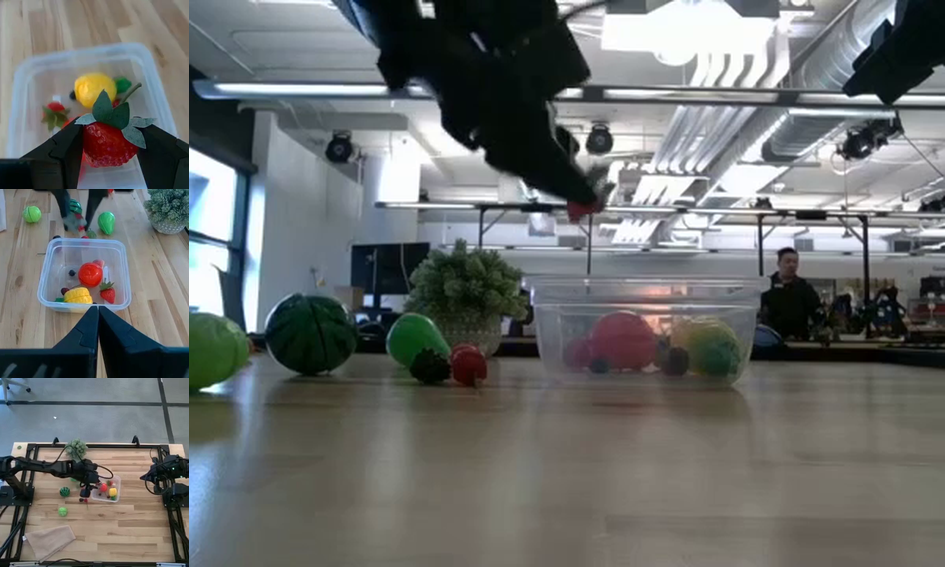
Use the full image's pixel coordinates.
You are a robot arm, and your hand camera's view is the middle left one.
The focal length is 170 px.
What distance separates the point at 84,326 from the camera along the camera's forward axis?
76 mm

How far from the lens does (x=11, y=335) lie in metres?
0.317

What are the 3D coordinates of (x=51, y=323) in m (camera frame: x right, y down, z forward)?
(-0.087, 0.081, 0.337)

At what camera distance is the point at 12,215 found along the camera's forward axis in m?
0.521

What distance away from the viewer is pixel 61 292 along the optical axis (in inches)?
14.49

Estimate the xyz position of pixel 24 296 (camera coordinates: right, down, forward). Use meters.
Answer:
(-0.155, 0.028, 0.367)

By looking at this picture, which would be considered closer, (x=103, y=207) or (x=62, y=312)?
(x=62, y=312)

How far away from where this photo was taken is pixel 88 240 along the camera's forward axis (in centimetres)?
39.4

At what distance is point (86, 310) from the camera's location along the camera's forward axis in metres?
0.324

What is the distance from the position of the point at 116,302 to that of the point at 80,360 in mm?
344

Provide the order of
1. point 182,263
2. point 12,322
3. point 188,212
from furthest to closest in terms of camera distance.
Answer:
1. point 182,263
2. point 188,212
3. point 12,322

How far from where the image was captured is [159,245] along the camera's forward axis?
19.15 inches

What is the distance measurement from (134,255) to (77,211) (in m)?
0.204

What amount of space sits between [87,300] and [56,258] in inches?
5.41

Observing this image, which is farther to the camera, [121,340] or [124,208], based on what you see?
[124,208]

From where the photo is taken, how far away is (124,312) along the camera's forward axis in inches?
14.32

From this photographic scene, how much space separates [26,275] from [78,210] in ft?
0.784
